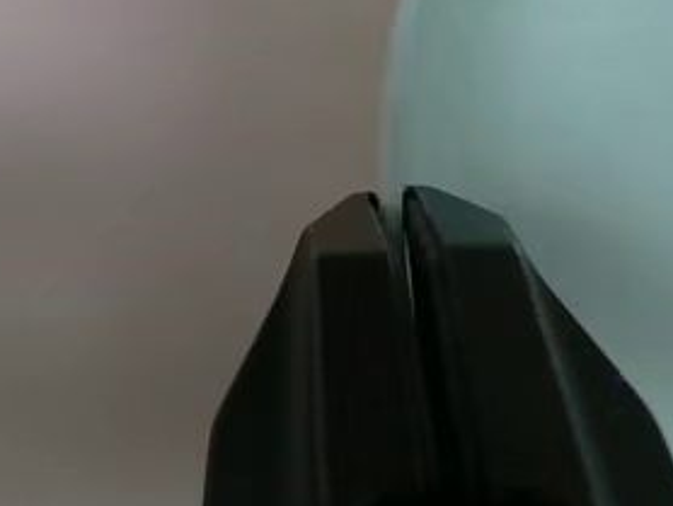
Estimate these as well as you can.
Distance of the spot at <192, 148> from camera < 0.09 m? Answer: No
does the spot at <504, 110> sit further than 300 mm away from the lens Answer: No
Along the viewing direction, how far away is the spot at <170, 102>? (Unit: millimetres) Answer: 126
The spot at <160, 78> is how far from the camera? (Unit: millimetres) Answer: 126
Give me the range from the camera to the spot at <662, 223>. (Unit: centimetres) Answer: 12.7
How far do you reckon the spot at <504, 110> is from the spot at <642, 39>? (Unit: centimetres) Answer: 2.2
